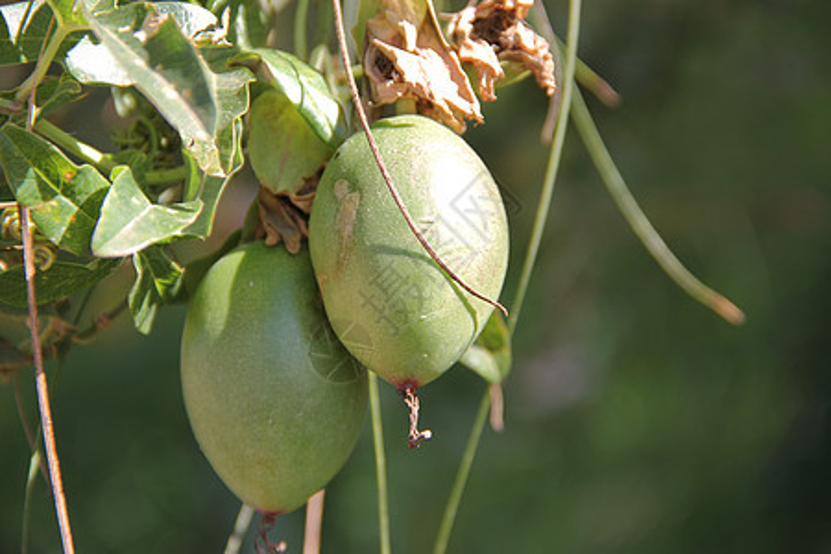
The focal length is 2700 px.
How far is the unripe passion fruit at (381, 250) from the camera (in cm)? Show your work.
Edges: (403, 115), (403, 385)
Physical span ≈ 5.4 cm
Span in pixels = 385 − 115 = 270 px
Depth = focal length × physical span / span in pixels = 2700 × 5.4 / 270 = 54.0 cm
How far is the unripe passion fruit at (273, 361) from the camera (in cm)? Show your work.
Edges: (273, 246), (274, 514)
Physical span ≈ 5.5 cm
Span in pixels = √((274 − 273)² + (514 − 246)²) = 268 px
Depth = focal length × physical span / span in pixels = 2700 × 5.5 / 268 = 55.4 cm
